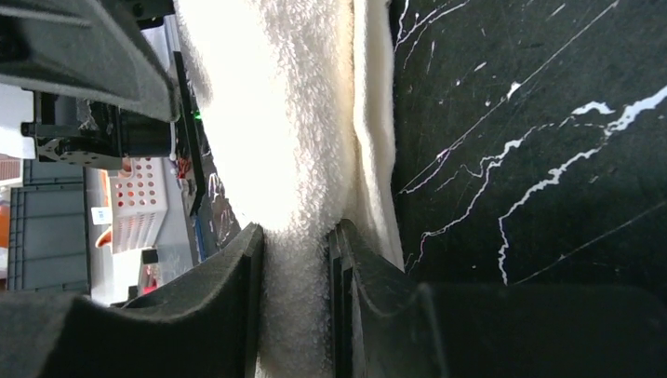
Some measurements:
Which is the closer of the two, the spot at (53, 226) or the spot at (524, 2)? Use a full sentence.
In the comparison between the spot at (53, 226) and the spot at (524, 2), the closer to the camera is the spot at (524, 2).

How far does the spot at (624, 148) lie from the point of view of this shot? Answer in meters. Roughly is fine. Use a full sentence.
The photo places the spot at (624, 148) at a depth of 0.08 m.

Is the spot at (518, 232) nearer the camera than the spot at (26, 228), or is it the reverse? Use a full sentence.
Of the spot at (518, 232) and the spot at (26, 228), the one in front from the camera's view is the spot at (518, 232).

